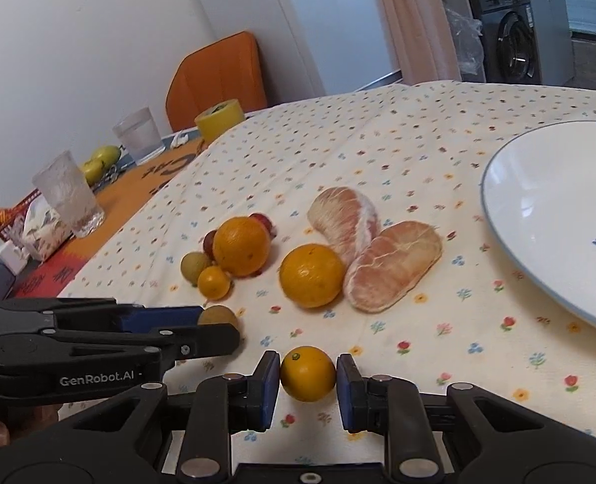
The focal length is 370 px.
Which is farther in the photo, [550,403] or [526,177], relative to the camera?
[526,177]

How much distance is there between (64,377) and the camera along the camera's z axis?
122mm

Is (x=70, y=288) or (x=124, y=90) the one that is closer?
(x=70, y=288)

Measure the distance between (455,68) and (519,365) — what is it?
1.298m

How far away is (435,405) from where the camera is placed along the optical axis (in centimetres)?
8.4

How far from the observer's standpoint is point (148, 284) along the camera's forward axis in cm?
30.3

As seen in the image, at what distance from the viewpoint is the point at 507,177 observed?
0.210 m

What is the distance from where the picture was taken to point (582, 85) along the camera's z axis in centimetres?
186.1

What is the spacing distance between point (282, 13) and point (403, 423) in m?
1.096

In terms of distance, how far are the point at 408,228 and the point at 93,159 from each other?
2.644 feet

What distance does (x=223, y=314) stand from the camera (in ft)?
0.741

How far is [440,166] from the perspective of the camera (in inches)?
11.63

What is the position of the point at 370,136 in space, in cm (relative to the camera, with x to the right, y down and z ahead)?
(7.6, -11.4, 38.4)

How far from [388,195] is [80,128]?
1242 mm

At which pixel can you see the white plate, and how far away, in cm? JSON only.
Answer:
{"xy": [549, 182], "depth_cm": 21.3}

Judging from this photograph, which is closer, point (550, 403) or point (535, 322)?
point (550, 403)

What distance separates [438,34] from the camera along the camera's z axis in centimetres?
106.7

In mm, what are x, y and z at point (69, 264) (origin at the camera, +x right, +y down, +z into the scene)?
(-325, 26, 457)
